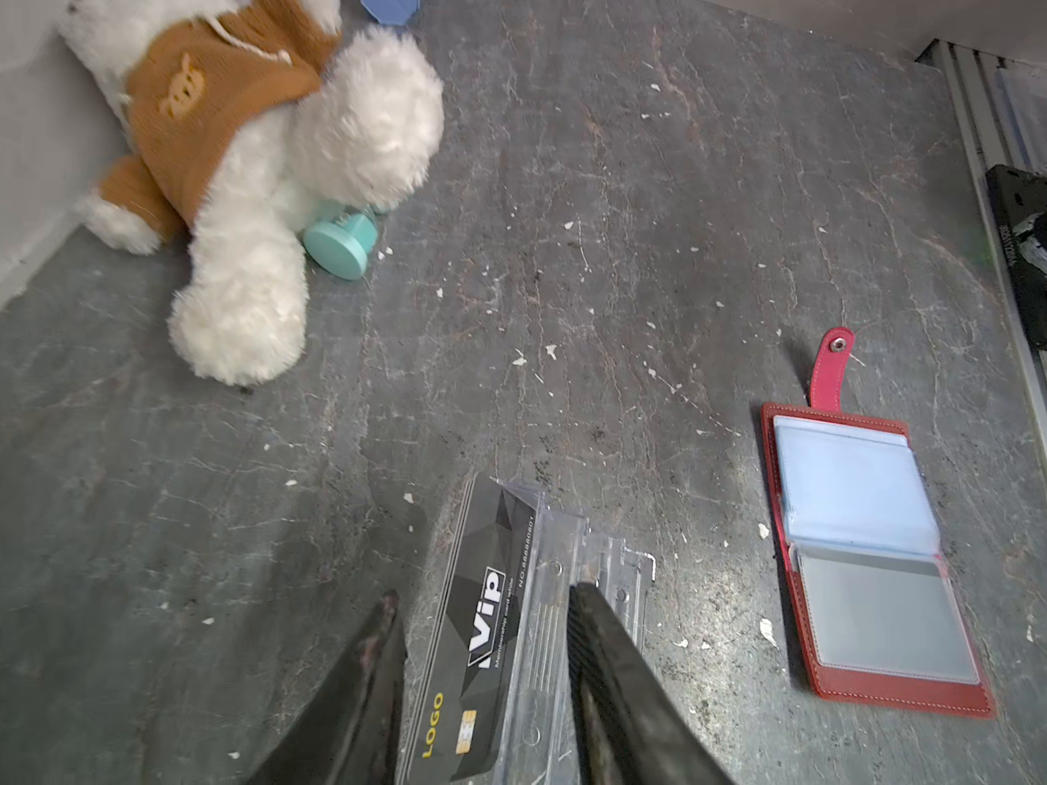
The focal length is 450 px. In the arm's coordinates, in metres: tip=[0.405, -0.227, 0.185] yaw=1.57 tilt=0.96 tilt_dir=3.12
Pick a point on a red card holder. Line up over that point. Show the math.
Red card holder: at (900, 692)
Going straight down, the gripper lands at: (481, 624)
Error right in the picture: about 0.224 m
Error up in the picture: about -0.033 m
Picture right, in the arm's axes = (cos(yaw), sin(yaw)) = (cos(1.57), sin(1.57)) = (0.001, 1.000)
Picture up, in the arm's axes = (-sin(yaw), cos(yaw)) = (-1.000, 0.001)
Move = error right * picture right + error up * picture up = 0.224 * (0.001, 1.000) + (-0.033) * (-1.000, 0.001) = (0.033, 0.224) m
New position = tip + move = (0.405, -0.227) + (0.033, 0.224) = (0.438, -0.003) m
Distance to move = sqrt(0.033^2 + 0.224^2) = 0.226 m
Lined up before the move (within 0.02 m)? 0.226 >= 0.02, so no
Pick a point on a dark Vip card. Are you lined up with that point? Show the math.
Dark Vip card: at (457, 725)
Going straight down, the gripper lands at: (481, 624)
Error right in the picture: about -0.008 m
Error up in the picture: about -0.027 m
Picture right, in the arm's axes = (cos(yaw), sin(yaw)) = (cos(1.57), sin(1.57)) = (0.001, 1.000)
Picture up, in the arm's axes = (-sin(yaw), cos(yaw)) = (-1.000, 0.001)
Move = error right * picture right + error up * picture up = -0.008 * (0.001, 1.000) + (-0.027) * (-1.000, 0.001) = (0.027, -0.008) m
New position = tip + move = (0.405, -0.227) + (0.027, -0.008) = (0.432, -0.235) m
Distance to move = sqrt(0.027^2 + (-0.008)^2) = 0.028 m
Lined up (within 0.02 m)? 0.028 >= 0.02, so no
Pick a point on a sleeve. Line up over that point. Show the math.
Sleeve: at (129, 188)
Going straight down, the gripper lands at: (481, 624)
Error right in the picture: about -0.224 m
Error up in the picture: about 0.232 m
Picture right, in the arm's axes = (cos(yaw), sin(yaw)) = (cos(1.57), sin(1.57)) = (0.001, 1.000)
Picture up, in the arm's axes = (-sin(yaw), cos(yaw)) = (-1.000, 0.001)
Move = error right * picture right + error up * picture up = -0.224 * (0.001, 1.000) + 0.232 * (-1.000, 0.001) = (-0.232, -0.224) m
New position = tip + move = (0.405, -0.227) + (-0.232, -0.224) = (0.173, -0.451) m
Distance to move = sqrt((-0.232)^2 + (-0.224)^2) = 0.322 m
Lined up before the move (within 0.02 m)? 0.322 >= 0.02, so no
